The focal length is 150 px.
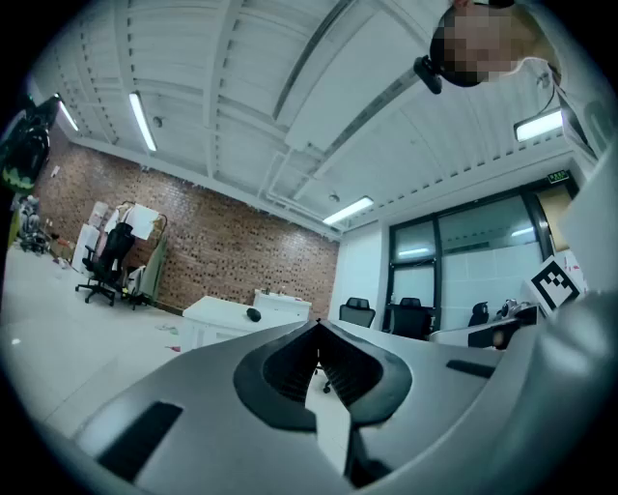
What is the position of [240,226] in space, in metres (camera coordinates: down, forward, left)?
(-0.423, 2.690, 1.460)

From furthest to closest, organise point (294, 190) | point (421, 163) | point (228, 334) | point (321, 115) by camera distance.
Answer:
point (294, 190)
point (421, 163)
point (321, 115)
point (228, 334)

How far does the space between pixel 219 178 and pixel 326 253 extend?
9.876 ft

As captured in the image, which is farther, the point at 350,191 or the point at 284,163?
the point at 350,191

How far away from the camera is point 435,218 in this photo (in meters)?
2.135

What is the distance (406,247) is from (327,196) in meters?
1.831

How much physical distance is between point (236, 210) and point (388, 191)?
2.937 metres

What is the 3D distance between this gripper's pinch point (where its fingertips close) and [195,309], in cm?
84.8

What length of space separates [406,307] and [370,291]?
72.0 cm

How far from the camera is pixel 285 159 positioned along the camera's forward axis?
1.799 meters

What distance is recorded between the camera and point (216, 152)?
6.763 ft

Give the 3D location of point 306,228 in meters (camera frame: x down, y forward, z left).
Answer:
(-0.466, 3.465, 0.200)

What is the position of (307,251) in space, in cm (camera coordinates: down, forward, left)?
(8.7, 336.9, 17.1)

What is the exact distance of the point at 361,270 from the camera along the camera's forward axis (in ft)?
9.586

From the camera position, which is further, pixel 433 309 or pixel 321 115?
pixel 433 309

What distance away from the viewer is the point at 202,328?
54.2 centimetres

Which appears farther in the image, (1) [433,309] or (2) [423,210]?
(2) [423,210]

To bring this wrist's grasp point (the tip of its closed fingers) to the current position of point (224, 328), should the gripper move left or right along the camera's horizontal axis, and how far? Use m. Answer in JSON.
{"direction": "left", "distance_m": 0.446}

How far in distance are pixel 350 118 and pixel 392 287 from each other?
105.99 inches

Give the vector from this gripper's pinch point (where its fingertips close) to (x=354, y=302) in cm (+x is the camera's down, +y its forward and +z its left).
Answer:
(73.9, 192.5, -57.6)

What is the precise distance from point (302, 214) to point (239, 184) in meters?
1.583

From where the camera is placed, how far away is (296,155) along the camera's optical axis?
6.649 ft

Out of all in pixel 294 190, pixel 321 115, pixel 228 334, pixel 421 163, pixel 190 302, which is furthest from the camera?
pixel 294 190

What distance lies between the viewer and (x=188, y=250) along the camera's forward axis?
83.71 inches

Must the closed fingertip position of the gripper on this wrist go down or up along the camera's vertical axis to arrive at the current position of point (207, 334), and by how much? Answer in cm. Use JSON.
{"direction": "down", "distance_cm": 36.0}

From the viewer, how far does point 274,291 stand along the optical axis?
2.818 meters

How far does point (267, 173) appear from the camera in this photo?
206.8cm
